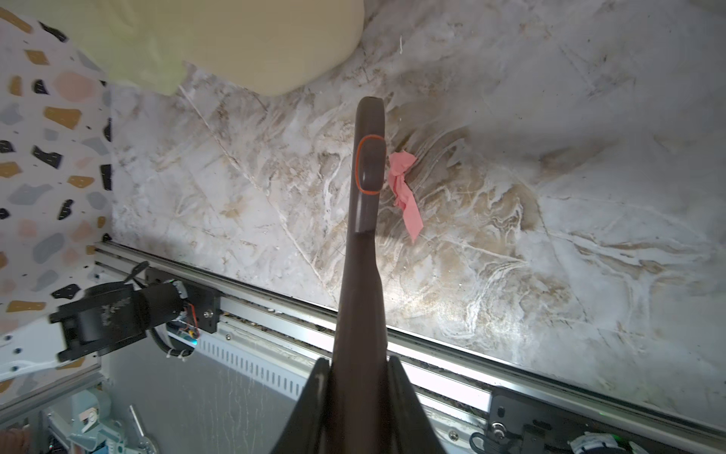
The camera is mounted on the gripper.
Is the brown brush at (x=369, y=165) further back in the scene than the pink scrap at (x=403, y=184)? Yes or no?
no
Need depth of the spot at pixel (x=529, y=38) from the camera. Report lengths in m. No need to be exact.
roughly 0.24 m
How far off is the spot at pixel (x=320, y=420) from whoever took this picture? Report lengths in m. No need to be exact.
roughly 0.07 m
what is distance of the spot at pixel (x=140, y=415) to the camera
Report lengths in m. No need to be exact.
roughly 0.55 m
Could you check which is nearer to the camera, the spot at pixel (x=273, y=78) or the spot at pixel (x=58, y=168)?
the spot at pixel (x=273, y=78)
